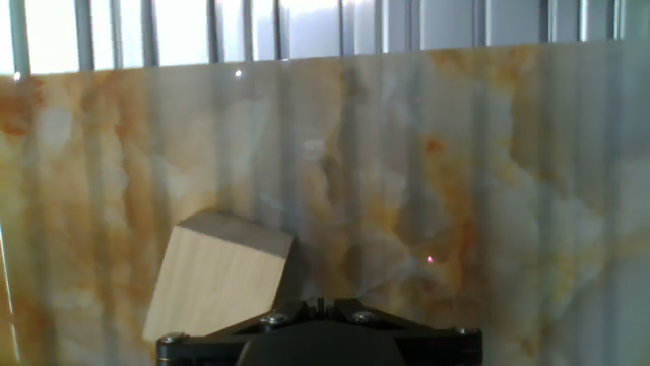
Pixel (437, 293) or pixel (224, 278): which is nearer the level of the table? pixel (437, 293)
